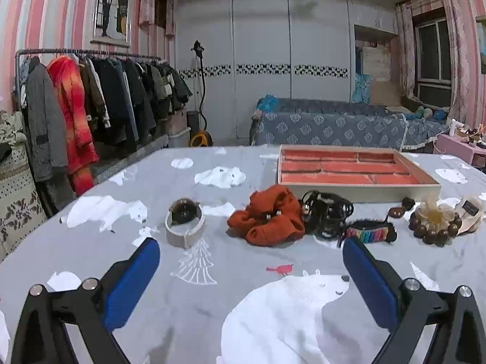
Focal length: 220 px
### How far away does the orange scrunchie at <250, 222> sit from the point where this was shot, in m?
0.270 m

### Edge to edge, how wide is the orange scrunchie at <250, 222>, in m?
0.093 m

